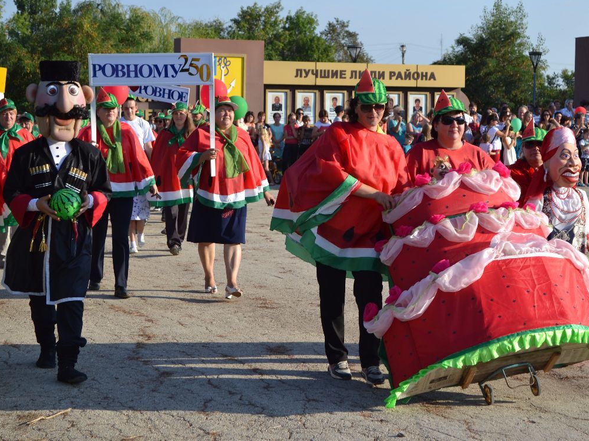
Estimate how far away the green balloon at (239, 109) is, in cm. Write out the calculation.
Edges: (235, 95), (242, 119)
Physical size ~ 25.9 cm
Size in the image = sqrt((242 - 235)**2 + (119 - 95)**2) = 25 px
Focal length ~ 820 px
Distance from the camera = focal length * physical size / size in the image = 820 * 25.9 / 25 = 849.5 cm
